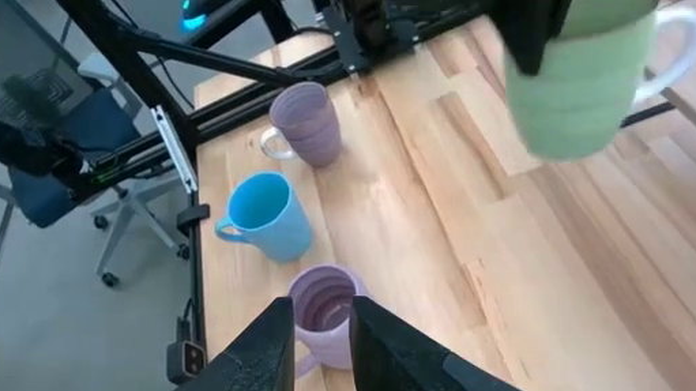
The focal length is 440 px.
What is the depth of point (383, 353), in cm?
8.2
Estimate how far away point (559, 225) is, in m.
0.480
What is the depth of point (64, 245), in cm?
224.9
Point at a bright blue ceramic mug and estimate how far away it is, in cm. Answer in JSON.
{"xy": [282, 225], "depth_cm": 53.5}
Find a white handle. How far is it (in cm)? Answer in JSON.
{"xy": [279, 154], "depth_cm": 65.0}
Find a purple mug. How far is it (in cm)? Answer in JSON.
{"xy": [324, 288], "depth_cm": 48.0}
